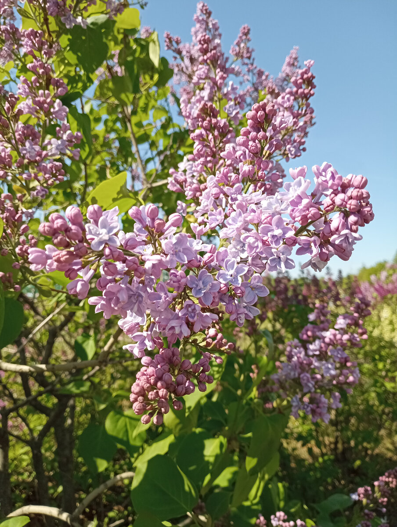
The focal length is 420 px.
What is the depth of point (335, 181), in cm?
23.3
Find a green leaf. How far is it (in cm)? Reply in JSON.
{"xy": [162, 489], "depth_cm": 33.0}
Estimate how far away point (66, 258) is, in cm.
21.2
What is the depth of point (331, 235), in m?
0.236
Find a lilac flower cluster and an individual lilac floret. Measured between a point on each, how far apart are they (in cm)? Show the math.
Lilac flower cluster: at (153, 292), depth ~ 23.2 cm
Individual lilac floret: at (102, 233), depth ~ 21.2 cm
Offset in the image plane ~ 3.9 cm
Depth offset = 23.2 - 21.2 = 2.0 cm
Distance = sqrt(offset in the image plane**2 + depth offset**2) = sqrt(3.9**2 + 2.0**2) = 4.4 cm
